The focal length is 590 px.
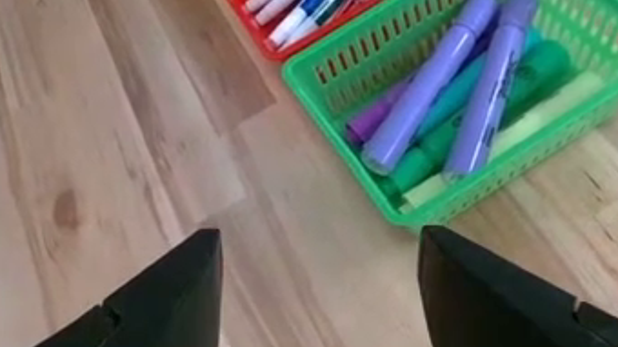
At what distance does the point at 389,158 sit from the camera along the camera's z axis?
29.6 cm

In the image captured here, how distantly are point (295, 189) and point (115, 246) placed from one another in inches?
4.53

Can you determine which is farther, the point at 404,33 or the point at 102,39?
the point at 102,39

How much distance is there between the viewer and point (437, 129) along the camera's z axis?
0.311m

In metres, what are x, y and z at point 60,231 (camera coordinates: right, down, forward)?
(-0.158, 0.037, 0.365)

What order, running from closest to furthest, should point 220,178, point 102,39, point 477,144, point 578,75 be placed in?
point 477,144 → point 578,75 → point 220,178 → point 102,39

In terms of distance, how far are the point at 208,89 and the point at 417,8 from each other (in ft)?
0.484

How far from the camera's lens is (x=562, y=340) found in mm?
67

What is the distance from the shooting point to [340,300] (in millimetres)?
305

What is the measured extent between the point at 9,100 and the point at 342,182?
271mm

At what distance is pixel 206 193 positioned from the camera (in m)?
0.353

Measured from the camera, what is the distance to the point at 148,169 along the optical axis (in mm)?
371

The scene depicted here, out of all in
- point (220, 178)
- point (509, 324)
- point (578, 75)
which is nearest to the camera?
point (509, 324)

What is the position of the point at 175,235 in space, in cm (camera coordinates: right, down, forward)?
(-7.9, 3.6, 34.5)

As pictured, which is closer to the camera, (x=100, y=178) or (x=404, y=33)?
(x=404, y=33)

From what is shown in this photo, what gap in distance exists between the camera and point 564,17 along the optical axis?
313 mm

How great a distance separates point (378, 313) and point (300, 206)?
0.074 meters

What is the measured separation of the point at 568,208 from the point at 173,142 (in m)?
0.232

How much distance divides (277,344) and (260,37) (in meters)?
0.164

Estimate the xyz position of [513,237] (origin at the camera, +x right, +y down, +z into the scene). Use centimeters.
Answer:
(10.1, 3.1, 30.0)

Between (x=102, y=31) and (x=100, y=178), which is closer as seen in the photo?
(x=100, y=178)

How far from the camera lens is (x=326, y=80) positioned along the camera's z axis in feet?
1.069

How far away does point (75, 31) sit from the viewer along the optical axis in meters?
0.449
